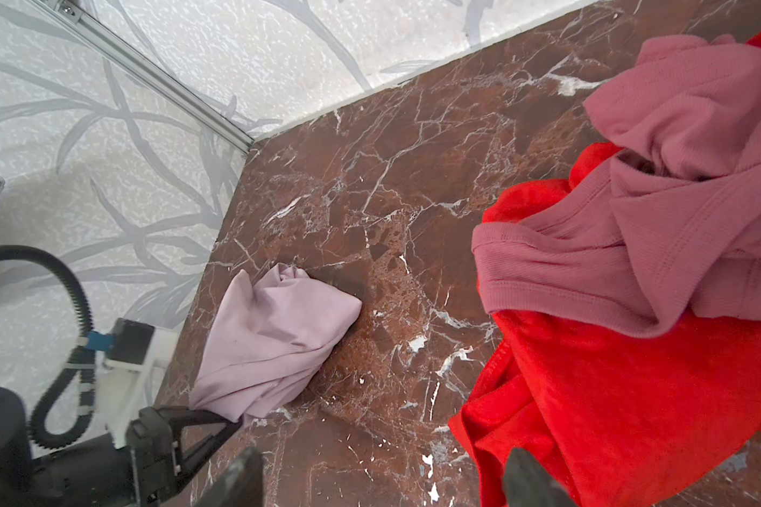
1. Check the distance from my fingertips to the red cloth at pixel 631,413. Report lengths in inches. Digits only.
7.0
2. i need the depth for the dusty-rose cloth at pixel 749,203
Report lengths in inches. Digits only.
7.1
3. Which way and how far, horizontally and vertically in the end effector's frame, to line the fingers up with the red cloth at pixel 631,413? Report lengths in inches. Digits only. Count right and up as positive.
(5.5, -2.9)
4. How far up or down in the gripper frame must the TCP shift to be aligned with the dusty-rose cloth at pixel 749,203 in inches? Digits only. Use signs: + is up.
1.1
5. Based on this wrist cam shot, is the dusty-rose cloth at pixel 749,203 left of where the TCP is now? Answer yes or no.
No.
